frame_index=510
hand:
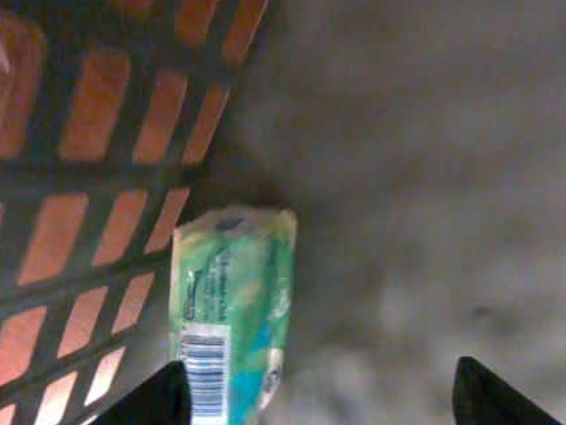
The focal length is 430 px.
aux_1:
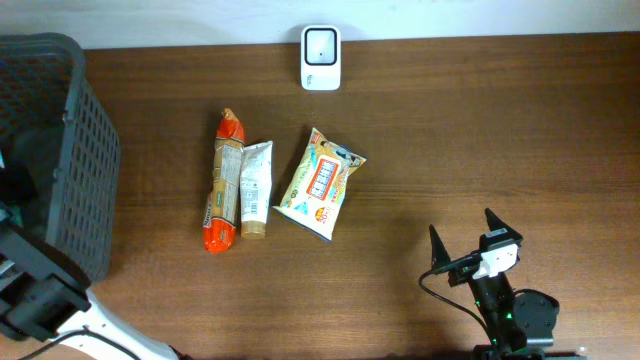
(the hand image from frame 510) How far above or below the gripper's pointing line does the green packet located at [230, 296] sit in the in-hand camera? Go 1 millimeter up.
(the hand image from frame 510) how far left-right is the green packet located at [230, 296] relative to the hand Close to 26 millimeters left.
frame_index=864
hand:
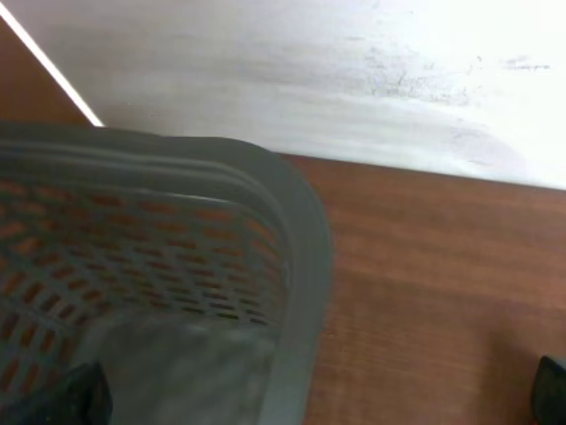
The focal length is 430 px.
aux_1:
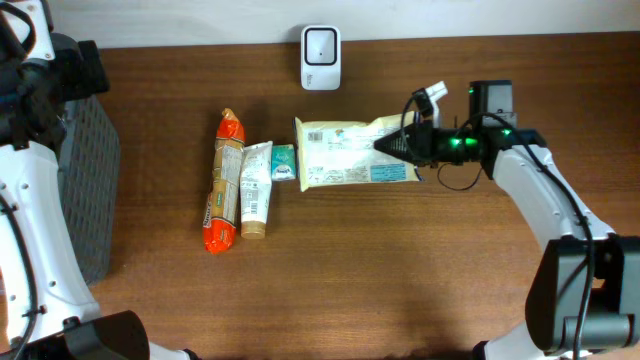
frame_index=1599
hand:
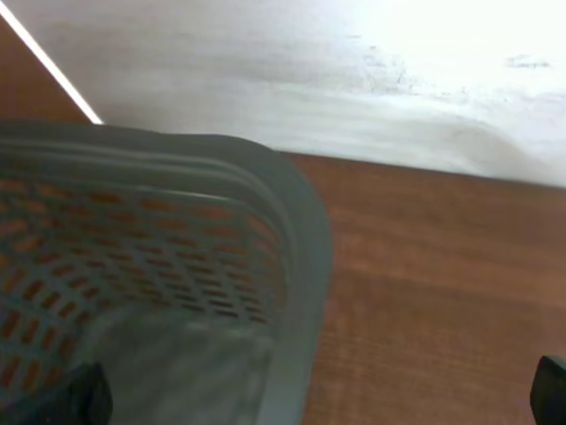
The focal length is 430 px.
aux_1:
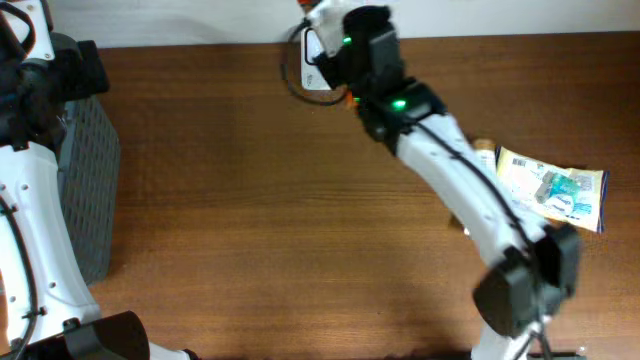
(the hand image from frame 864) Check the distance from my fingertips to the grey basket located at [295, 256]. Estimated at 100 millimeters.
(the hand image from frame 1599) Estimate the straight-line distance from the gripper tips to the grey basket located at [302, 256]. Around 99 millimeters to the grey basket located at [302, 256].
